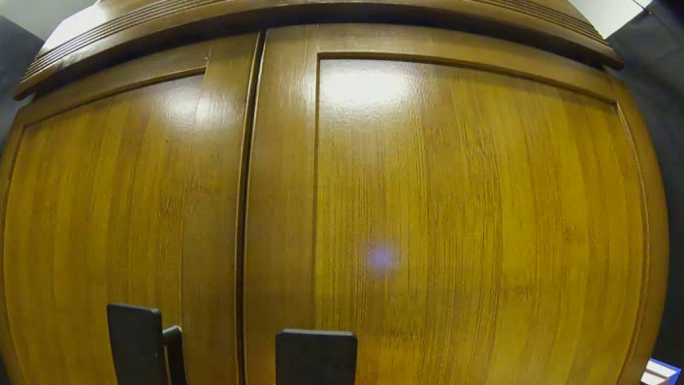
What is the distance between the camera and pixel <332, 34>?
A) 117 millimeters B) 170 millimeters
B

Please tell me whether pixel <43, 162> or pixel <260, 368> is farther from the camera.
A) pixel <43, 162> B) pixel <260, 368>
A

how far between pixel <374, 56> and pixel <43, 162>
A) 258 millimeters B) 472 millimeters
A

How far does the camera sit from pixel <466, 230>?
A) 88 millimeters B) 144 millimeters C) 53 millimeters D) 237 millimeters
B

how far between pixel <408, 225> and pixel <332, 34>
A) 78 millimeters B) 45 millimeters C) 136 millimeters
C

